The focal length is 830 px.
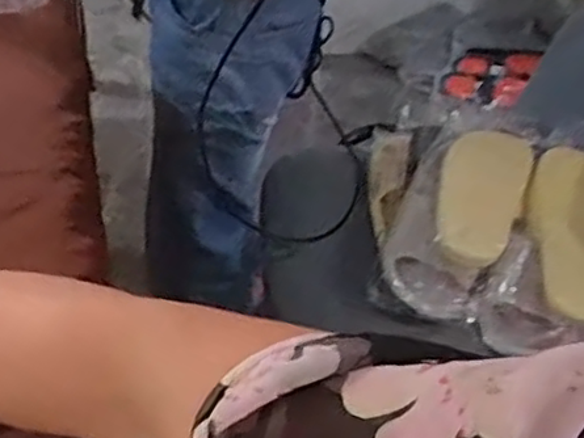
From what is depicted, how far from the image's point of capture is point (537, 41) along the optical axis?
254.4 cm

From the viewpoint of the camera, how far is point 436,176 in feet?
3.464

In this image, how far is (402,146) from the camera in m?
1.225

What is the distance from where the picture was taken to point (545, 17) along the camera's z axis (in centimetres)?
246.0

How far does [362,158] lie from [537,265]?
1.129 feet

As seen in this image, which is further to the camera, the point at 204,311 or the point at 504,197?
the point at 504,197

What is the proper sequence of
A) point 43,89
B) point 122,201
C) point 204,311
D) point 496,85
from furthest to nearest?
1. point 496,85
2. point 122,201
3. point 43,89
4. point 204,311

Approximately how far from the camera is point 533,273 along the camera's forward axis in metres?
0.999

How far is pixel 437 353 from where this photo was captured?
350 millimetres

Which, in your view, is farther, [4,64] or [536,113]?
[536,113]

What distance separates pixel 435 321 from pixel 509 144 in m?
0.284

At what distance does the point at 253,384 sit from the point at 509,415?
0.104 metres

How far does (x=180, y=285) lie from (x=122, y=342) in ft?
2.607

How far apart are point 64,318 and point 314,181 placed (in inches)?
33.94

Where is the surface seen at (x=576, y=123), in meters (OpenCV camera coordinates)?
(0.401, -0.134, 1.179)

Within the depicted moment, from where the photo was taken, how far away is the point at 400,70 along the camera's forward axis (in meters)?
2.546

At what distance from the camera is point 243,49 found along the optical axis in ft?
3.055

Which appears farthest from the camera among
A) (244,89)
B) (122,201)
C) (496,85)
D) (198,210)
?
(496,85)

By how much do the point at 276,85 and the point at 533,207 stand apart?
1.142ft

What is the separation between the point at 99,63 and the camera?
8.354ft

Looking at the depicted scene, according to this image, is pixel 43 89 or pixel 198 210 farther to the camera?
pixel 198 210

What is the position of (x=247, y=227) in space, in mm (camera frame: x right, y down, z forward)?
(-59, 11, 1104)

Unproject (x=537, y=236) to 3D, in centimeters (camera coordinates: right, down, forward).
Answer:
(29.6, 2.1, 101.0)
